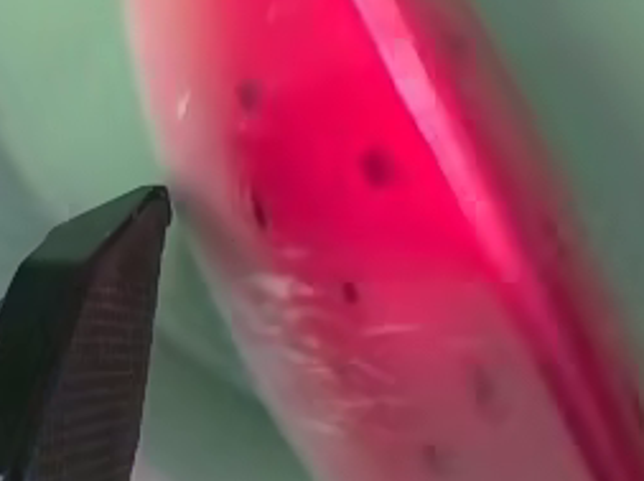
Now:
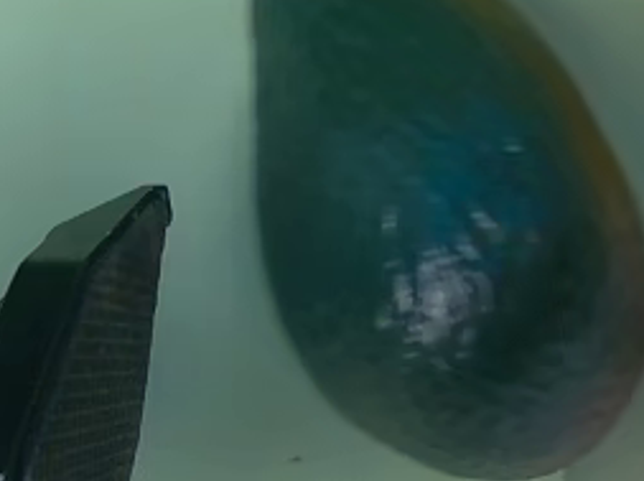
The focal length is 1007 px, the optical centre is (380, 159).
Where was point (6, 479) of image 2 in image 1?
on the gripper
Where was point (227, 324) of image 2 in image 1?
out of view
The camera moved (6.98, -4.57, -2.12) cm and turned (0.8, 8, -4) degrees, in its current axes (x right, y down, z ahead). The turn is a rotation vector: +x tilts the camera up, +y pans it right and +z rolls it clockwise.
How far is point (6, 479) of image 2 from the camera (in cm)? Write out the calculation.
In image 1: it moves with the camera, so can't triangulate
Estimated depth ~ 7.8 cm
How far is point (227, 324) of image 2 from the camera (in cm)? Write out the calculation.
In image 1: out of view, so can't triangulate
Estimated depth ~ 17.4 cm
